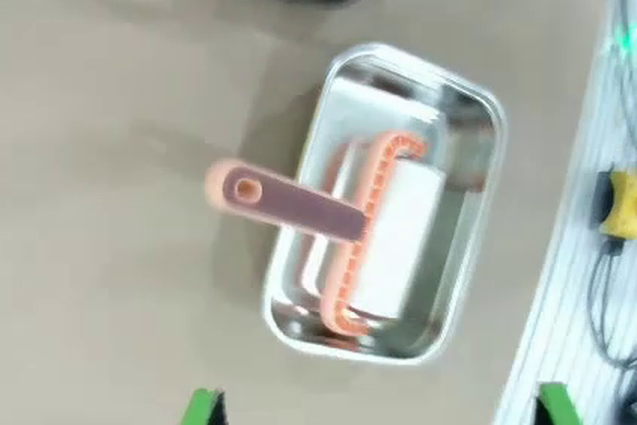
If the roller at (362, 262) were stacked directly on top of the handle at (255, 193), which way would the roller have to shift sideways in the image: left or right?
a: left
b: right
a

Viewing this photo upside down, on which side of the roller does the handle appear: right or left?
a: left
b: right
b

